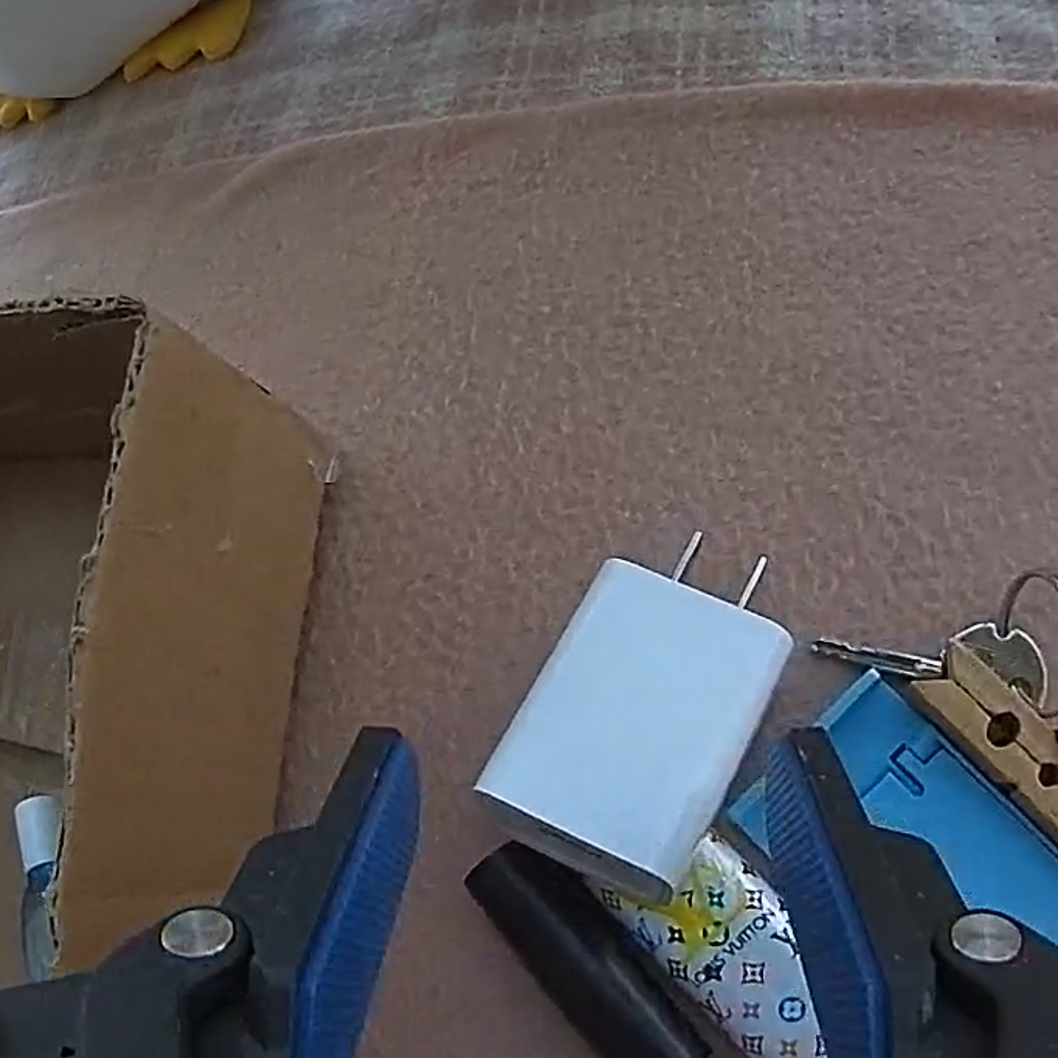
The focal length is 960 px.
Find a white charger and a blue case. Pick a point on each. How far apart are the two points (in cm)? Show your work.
White charger: at (615, 760), depth ≈ 13.9 cm
Blue case: at (916, 788), depth ≈ 15.0 cm
Offset in the image plane ≈ 5.2 cm
Depth offset = 15.0 − 13.9 = 1.1 cm
Total distance = √(offset in the image plane² + depth offset²) = √(5.2² + 1.1²) = 5.3 cm
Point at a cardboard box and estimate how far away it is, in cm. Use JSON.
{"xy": [28, 551], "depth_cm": 22.5}
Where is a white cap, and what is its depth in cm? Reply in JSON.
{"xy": [38, 818], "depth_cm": 18.6}
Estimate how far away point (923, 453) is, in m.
0.17
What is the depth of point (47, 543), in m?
0.22
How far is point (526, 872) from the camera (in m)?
0.15
